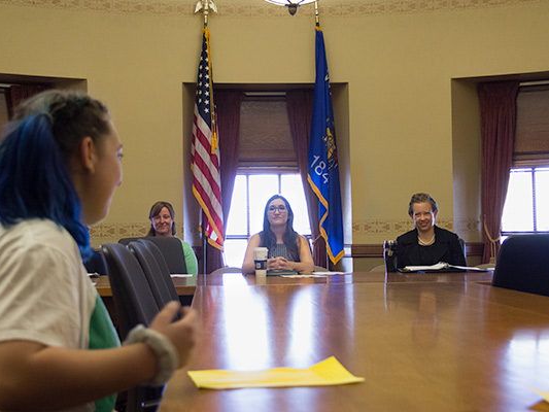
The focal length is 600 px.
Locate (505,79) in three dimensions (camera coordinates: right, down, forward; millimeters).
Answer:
(2658, -1454, 6926)

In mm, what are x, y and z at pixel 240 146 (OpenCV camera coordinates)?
(-411, -716, 7252)

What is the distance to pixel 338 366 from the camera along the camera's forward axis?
3.44 feet

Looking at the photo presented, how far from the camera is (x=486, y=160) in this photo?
274 inches

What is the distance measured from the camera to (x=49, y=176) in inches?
37.2

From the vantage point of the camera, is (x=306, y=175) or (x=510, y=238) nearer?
(x=510, y=238)

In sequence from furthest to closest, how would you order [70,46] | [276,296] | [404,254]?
[70,46] → [404,254] → [276,296]

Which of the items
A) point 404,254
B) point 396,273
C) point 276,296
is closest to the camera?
point 276,296

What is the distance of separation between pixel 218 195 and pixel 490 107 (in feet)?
10.9

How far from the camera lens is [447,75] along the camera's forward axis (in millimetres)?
6751

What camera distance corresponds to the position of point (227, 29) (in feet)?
22.2

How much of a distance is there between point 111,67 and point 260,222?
2.46 metres

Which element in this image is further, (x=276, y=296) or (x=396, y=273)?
(x=396, y=273)

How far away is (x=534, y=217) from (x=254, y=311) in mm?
6029

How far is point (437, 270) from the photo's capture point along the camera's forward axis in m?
3.95

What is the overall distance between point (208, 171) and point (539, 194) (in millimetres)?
3865

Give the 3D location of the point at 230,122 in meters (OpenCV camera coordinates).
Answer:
(-0.53, -1.00, 7.13)

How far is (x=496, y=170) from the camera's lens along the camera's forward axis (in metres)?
6.90

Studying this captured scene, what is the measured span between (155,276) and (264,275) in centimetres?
171

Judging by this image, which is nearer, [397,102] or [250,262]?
[250,262]

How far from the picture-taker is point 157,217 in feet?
17.3

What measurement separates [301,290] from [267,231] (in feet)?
7.84

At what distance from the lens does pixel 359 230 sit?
673cm
